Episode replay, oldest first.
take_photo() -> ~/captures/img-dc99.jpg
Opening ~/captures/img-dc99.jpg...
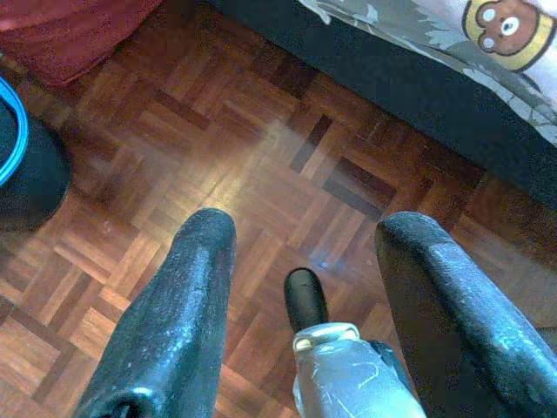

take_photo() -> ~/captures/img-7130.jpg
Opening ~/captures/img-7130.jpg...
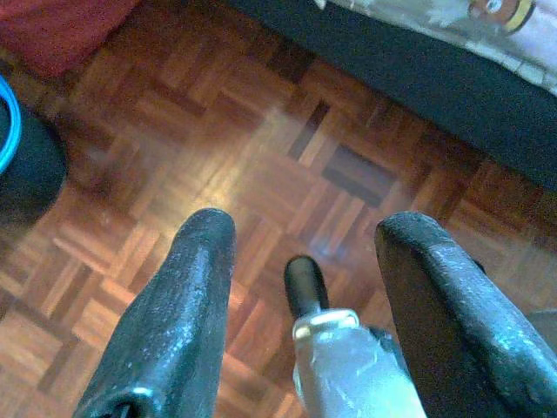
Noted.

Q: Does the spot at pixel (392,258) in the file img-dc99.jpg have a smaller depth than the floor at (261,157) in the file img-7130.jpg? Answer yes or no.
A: Yes.
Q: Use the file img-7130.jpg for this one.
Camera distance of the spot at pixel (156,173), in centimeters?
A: 70.3 cm.
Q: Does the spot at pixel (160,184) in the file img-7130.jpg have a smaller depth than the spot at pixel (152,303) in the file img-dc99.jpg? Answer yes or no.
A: No.
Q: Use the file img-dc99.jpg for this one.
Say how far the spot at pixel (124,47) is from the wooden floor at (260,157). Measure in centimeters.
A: 37.5 cm.
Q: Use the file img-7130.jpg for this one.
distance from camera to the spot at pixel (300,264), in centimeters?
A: 67.3 cm.
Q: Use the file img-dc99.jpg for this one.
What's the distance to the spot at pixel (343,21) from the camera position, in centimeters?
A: 48.6 cm.
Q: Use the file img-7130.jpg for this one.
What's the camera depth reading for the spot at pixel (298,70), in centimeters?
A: 70.7 cm.
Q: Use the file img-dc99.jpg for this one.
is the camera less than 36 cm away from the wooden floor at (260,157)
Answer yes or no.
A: No.
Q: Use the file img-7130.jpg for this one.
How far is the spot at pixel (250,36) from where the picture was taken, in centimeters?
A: 71.1 cm.
